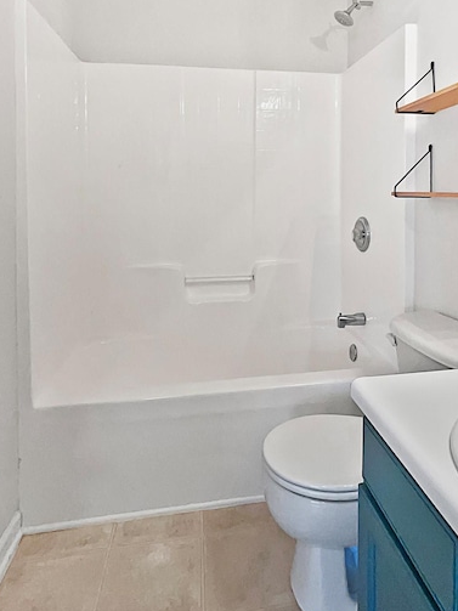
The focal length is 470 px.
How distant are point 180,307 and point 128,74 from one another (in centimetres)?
125

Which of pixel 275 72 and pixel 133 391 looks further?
pixel 275 72

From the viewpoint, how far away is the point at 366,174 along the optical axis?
7.11 ft

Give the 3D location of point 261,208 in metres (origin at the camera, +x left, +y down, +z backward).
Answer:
(-0.19, -0.55, -2.58)

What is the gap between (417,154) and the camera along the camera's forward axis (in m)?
1.72

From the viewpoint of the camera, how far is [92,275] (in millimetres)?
2530

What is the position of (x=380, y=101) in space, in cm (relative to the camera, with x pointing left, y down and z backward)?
(-67, -90, -192)

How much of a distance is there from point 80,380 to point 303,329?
118cm

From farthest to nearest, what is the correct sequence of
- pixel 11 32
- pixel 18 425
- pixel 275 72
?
pixel 275 72 → pixel 18 425 → pixel 11 32

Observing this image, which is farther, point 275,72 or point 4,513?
point 275,72

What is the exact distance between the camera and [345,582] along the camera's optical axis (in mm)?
1491

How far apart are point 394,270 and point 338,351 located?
0.79 m

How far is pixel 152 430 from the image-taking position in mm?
1874

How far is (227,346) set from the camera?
8.78ft

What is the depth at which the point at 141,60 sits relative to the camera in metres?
2.43

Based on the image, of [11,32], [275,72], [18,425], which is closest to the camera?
[11,32]

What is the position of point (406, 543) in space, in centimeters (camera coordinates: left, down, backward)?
(-29, 38, -82)

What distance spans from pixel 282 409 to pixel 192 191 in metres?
1.25

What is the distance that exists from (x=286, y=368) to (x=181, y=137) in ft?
4.48

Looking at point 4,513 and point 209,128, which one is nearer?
point 4,513

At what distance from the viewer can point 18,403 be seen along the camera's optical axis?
1.84 meters

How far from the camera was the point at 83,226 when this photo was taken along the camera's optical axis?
2.47 meters

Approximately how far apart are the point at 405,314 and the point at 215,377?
1.18m
